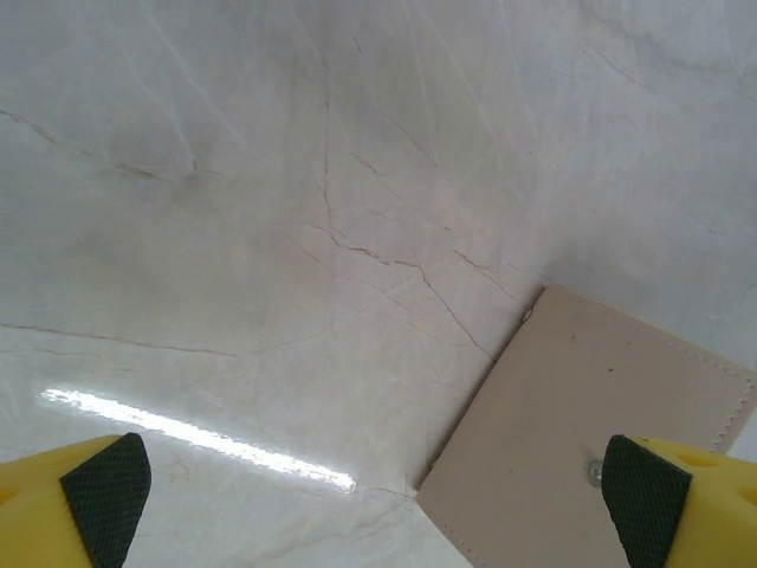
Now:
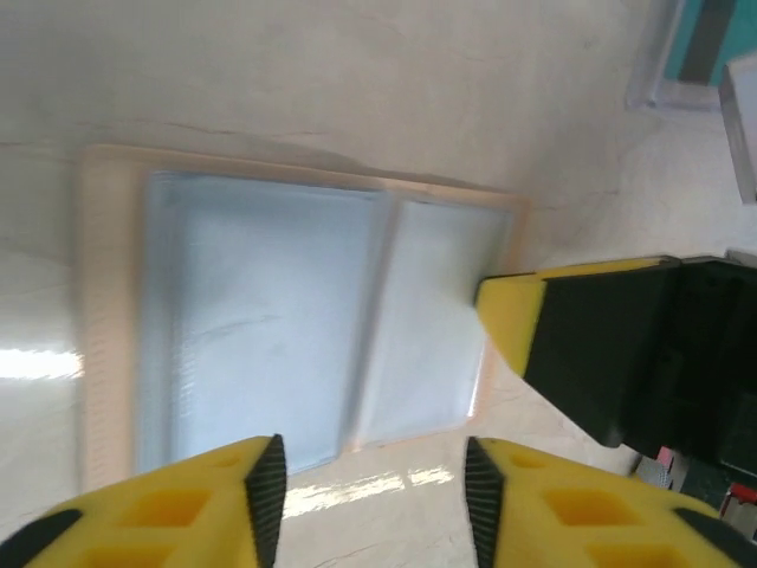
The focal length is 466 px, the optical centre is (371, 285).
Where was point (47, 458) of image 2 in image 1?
[401, 454]
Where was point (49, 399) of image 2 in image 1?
[421, 414]
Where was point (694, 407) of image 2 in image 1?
out of view
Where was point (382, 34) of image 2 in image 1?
[647, 254]
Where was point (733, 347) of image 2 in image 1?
out of view
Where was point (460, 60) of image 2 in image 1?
[679, 278]
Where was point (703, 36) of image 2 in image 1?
out of view
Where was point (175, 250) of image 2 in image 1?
[514, 345]
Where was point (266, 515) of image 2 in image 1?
on the gripper
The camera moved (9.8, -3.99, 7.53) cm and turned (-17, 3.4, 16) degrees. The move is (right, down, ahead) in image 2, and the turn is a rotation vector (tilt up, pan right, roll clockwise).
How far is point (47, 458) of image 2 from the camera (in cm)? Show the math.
Match in image 1: (401, 454)
Lens distortion: small
With the camera's turn undone = (401, 454) rotated by (17, -3.4, -16) degrees = (397, 300)
Disparity in x = 397 - 47 = 350 px
Pixels from centre = 397 - 371 = 26 px
Depth = (focal length * move right - pixels from centre * move ahead) / disparity = (466 * 9.8 - 26 * 7.53) / 350 = (4566.8 - 195.78) / 350 = 4371.02 / 350 = 12.5 cm
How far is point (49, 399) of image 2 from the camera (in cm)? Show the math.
Match in image 1: (421, 414)
Lens distortion: small
With the camera's turn undone = (421, 414) rotated by (17, -3.4, -16) degrees = (406, 260)
Disparity in x = 406 - 49 = 357 px
Pixels from centre = 406 - 371 = 35 px
Depth = (focal length * move right - pixels from centre * move ahead) / disparity = (466 * 9.8 - 35 * 7.53) / 357 = (4566.8 - 263.55) / 357 = 4303.25 / 357 = 12.1 cm
